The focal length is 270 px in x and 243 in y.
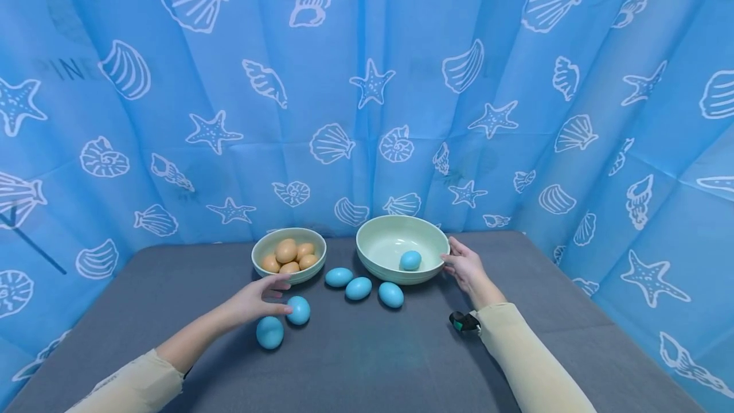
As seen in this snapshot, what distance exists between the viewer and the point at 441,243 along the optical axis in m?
0.627

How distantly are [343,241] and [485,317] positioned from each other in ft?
1.262

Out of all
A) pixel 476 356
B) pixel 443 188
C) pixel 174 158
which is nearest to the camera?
pixel 476 356

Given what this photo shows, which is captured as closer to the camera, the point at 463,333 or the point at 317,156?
the point at 463,333

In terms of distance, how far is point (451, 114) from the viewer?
54.2 cm

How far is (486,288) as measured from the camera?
1.493 ft

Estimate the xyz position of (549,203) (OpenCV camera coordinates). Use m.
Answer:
(0.510, -0.005, 0.743)

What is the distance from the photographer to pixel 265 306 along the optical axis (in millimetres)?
407

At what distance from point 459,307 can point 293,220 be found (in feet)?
1.441

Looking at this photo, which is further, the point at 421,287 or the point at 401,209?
the point at 401,209

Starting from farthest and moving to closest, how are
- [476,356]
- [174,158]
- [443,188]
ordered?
1. [443,188]
2. [174,158]
3. [476,356]

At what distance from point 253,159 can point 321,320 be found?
15.23 inches

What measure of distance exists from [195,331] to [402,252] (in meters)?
0.431

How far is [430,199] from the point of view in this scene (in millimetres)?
707

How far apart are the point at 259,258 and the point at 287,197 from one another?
0.164 m

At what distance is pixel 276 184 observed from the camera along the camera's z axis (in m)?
0.620

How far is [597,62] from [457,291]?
575 millimetres

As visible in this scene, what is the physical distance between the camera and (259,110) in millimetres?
518

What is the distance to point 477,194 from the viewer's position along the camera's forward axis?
69.7 centimetres

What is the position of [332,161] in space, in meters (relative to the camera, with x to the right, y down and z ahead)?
(-0.067, -0.110, 0.610)

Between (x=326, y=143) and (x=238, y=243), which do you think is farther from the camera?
(x=238, y=243)

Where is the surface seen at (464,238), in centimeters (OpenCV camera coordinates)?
(27.9, 10.0, 74.2)

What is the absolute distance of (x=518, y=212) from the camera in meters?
0.795
